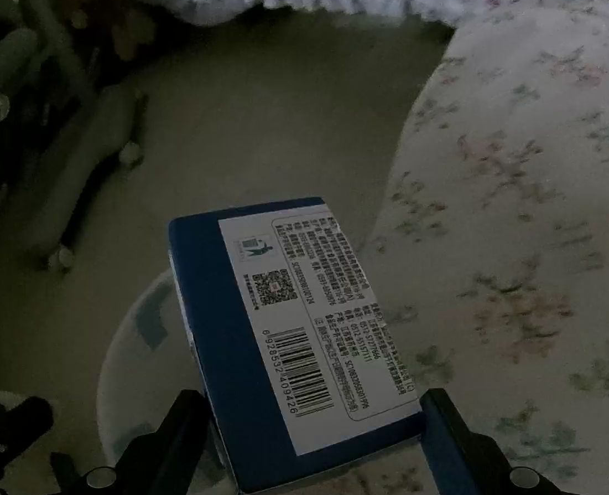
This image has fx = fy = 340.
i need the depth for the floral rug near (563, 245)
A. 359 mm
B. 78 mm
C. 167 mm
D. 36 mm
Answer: C. 167 mm
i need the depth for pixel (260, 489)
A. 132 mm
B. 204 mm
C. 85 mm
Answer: C. 85 mm
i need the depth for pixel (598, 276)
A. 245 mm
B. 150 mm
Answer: B. 150 mm
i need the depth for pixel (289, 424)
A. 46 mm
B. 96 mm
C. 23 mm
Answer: B. 96 mm
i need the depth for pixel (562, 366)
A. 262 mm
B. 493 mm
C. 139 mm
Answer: C. 139 mm
